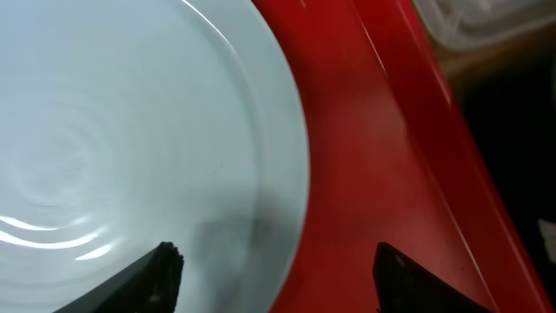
[request] Tell me the sideways offset of the pale plate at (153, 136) relative to the end effector. Measure in mm.
[reply] 51 millimetres to the left.
[request] Tell me the sideways offset of the red tray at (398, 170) relative to the end effector. Measure in mm.
[reply] 58 millimetres to the right.
[request] What is the projected distance from the fingertips to the pale plate along the approach direction? Measure in mm.
[reply] 37 millimetres in the pointing direction.
